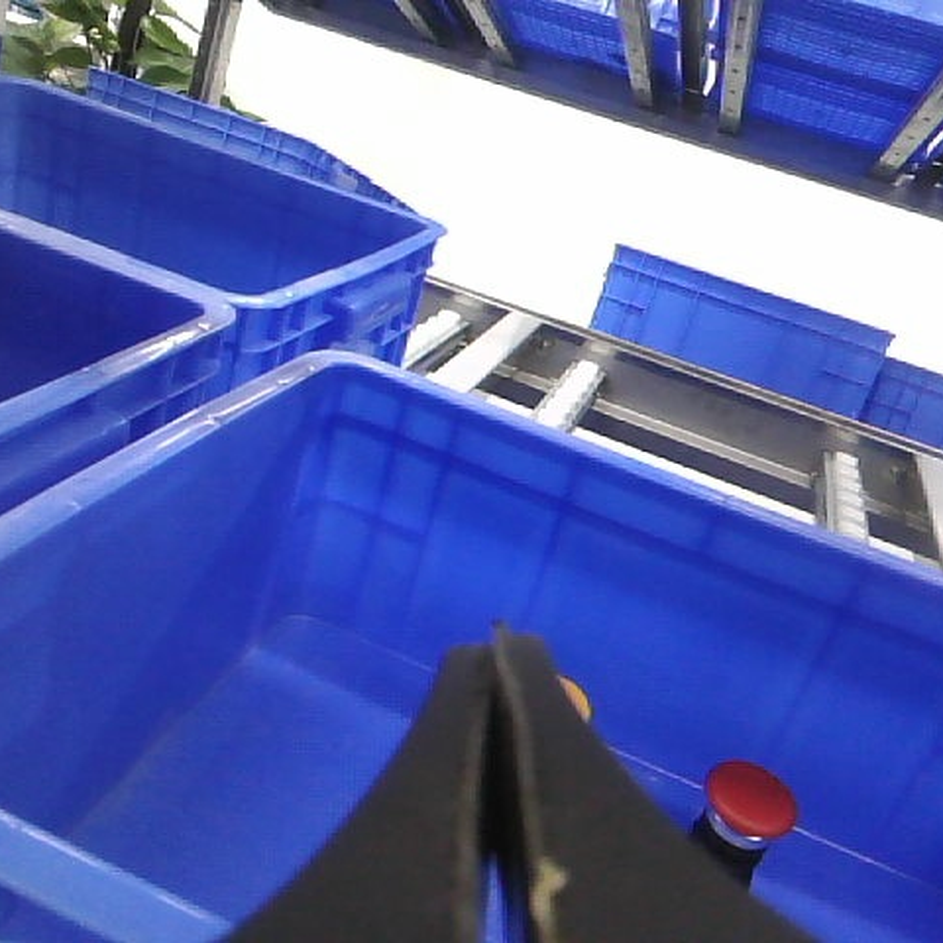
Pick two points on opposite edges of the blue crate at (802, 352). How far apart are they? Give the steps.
True size ≈ 42.3 cm
Edges: (605, 286), (876, 376)
Apparent size = sqrt((876 - 605)^2 + (376 - 286)^2) = 286 px
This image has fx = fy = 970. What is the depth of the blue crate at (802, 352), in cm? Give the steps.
Depth = focal length * true size / apparent size = 970 * 42.3 / 286 = 143.5 cm
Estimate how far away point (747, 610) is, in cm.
46.6
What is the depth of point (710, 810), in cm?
41.3
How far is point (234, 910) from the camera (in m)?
0.383
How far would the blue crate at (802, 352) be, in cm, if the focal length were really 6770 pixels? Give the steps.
Depth = focal length * true size / apparent size = 6770 * 42.3 / 286 = 1001.3 cm
